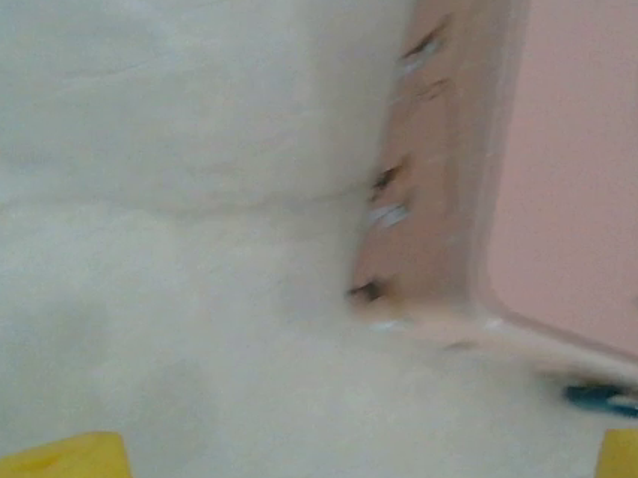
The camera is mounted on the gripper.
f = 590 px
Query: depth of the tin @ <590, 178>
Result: 18.7 centimetres
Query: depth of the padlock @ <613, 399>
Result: 23.9 centimetres
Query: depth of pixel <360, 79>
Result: 25.9 centimetres
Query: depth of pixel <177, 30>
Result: 23.0 centimetres
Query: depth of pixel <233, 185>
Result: 22.9 centimetres
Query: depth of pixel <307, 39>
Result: 25.2 centimetres
